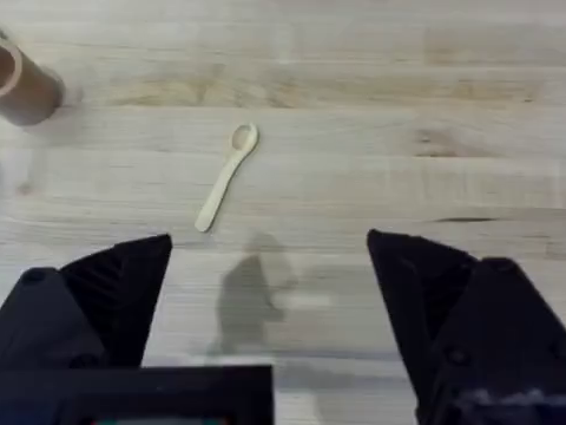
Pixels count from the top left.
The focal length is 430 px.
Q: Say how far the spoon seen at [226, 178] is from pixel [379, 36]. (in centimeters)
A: It's about 20.5 centimeters.
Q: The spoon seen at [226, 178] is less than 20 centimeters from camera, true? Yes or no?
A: no
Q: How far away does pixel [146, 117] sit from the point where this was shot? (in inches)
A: Its depth is about 16.0 inches.
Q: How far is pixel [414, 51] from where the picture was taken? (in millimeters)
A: Approximately 420 millimeters.
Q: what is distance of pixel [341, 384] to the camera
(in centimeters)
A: Roughly 36.3 centimeters from the viewpoint.
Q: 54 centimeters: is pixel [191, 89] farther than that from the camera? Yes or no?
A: no
